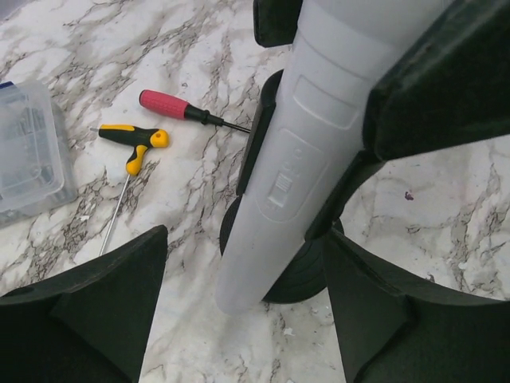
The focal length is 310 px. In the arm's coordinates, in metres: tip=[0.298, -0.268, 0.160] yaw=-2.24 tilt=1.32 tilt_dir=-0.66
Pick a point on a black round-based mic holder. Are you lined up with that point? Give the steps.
Black round-based mic holder: at (306, 275)
Going straight down, the gripper lands at: (259, 286)
Error right in the picture ≈ 0.040 m
Error up in the picture ≈ 0.005 m
Picture right, in the arm's axes = (cos(yaw), sin(yaw)) = (cos(-2.24), sin(-2.24)) = (-0.620, -0.784)
Picture up, in the arm's axes = (-sin(yaw), cos(yaw)) = (0.784, -0.620)
Move = error right × picture right + error up × picture up = 0.040 × (-0.620, -0.784) + 0.005 × (0.784, -0.620) = (-0.021, -0.034) m
Goal = tip + move = (0.298, -0.268) + (-0.021, -0.034) = (0.277, -0.302) m
Distance to move = √((-0.021)² + (-0.034)²) = 0.040 m
Lined up (within 0.02 m)? 0.040 ≥ 0.02, so no
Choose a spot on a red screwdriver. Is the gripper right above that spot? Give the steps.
Red screwdriver: at (176, 105)
Going straight down, the gripper lands at: (259, 286)
Error right in the picture ≈ -0.086 m
Error up in the picture ≈ 0.184 m
Picture right, in the arm's axes = (cos(yaw), sin(yaw)) = (cos(-2.24), sin(-2.24)) = (-0.620, -0.784)
Picture up, in the arm's axes = (-sin(yaw), cos(yaw)) = (0.784, -0.620)
Move = error right × picture right + error up × picture up = -0.086 × (-0.620, -0.784) + 0.184 × (0.784, -0.620) = (0.198, -0.047) m
Goal = tip + move = (0.298, -0.268) + (0.198, -0.047) = (0.496, -0.315) m
Distance to move = √(0.198² + (-0.047)²) = 0.204 m
Lined up (within 0.02 m)? 0.204 ≥ 0.02, so no
